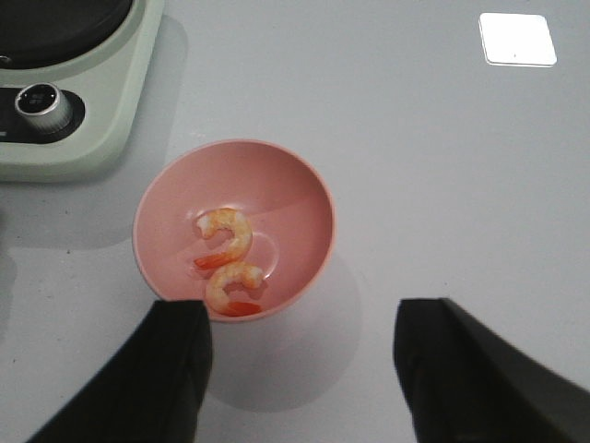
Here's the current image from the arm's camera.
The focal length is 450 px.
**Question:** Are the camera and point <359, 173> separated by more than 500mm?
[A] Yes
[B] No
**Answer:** B

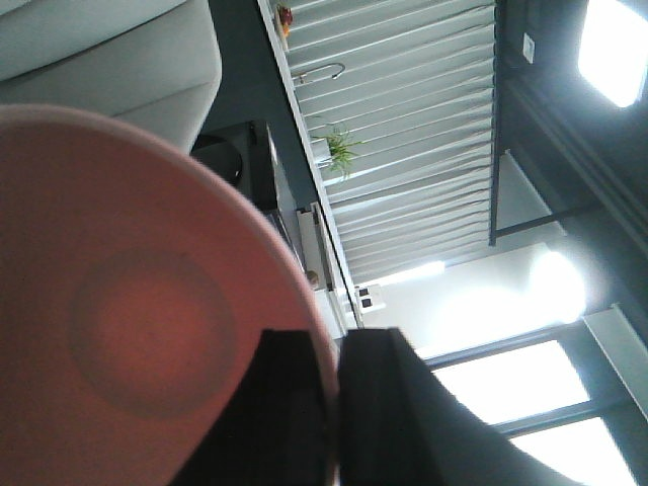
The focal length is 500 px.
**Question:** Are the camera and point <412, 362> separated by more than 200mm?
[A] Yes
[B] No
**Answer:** B

